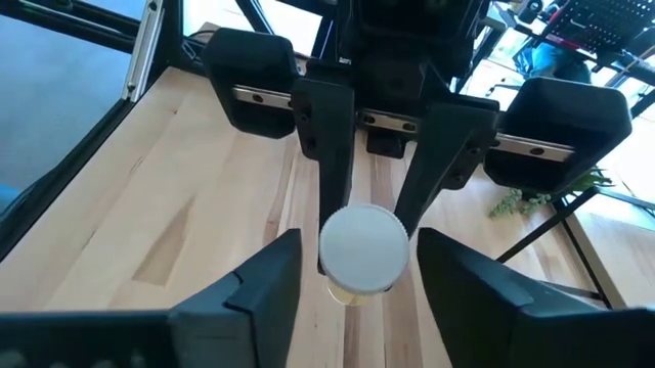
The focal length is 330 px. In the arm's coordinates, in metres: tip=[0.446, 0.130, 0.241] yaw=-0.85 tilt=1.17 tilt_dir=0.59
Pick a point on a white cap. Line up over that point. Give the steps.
White cap: at (363, 245)
Going straight down, the gripper lands at: (366, 240)
Offset right in the picture ≈ -0.004 m
Offset up in the picture ≈ -0.008 m
Picture right, in the arm's axes = (cos(yaw), sin(yaw)) = (cos(-0.85), sin(-0.85)) = (0.660, -0.751)
Picture up, in the arm's axes = (-sin(yaw), cos(yaw)) = (0.751, 0.660)
Move = offset right * picture right + offset up * picture up = -0.004 * (0.660, -0.751) + (-0.008) * (0.751, 0.660) = (-0.009, -0.002) m
New position = tip + move = (0.446, 0.130) + (-0.009, -0.002) = (0.437, 0.128) m
Length of the move = sqrt((-0.009)^2 + (-0.002)^2) = 0.009 m
Lined up already (within 0.02 m)? 0.009 < 0.02, so yes
